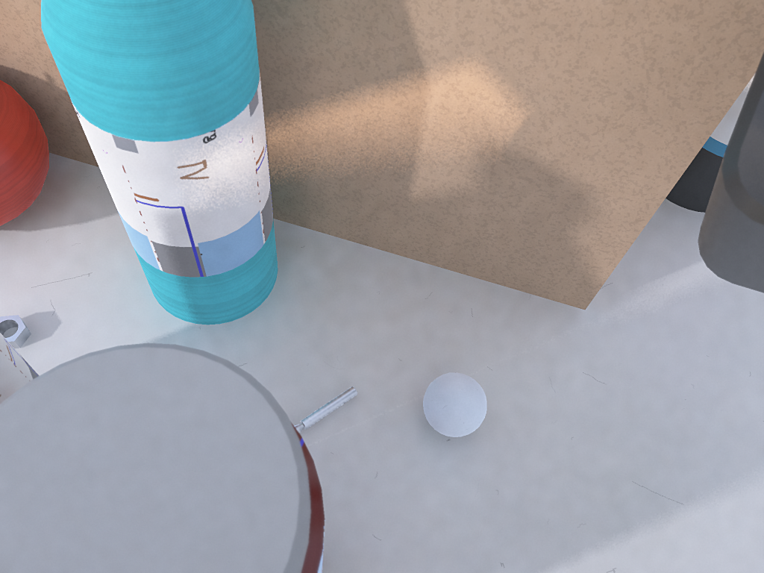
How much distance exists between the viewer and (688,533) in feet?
0.840

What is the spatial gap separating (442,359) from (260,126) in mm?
133

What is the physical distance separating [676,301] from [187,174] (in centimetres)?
24.2

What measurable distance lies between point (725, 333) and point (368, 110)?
20.6cm

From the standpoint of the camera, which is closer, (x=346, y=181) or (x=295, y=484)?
(x=295, y=484)

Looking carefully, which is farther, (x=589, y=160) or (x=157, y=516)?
(x=589, y=160)

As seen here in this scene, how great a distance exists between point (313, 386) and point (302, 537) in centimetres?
16.0

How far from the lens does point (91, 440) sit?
0.397 ft

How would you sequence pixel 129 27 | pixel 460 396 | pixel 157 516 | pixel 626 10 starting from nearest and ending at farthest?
pixel 157 516 < pixel 129 27 < pixel 626 10 < pixel 460 396

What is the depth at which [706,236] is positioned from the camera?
149mm

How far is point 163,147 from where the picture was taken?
192 mm

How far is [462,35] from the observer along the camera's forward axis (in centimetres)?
20.7

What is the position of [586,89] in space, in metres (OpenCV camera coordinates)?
(0.068, -0.065, 0.210)

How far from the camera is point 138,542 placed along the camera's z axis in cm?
11.2

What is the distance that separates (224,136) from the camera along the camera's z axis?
0.200 meters

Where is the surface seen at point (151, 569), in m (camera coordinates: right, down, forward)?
(-0.040, 0.049, 0.110)

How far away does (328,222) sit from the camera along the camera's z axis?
311mm
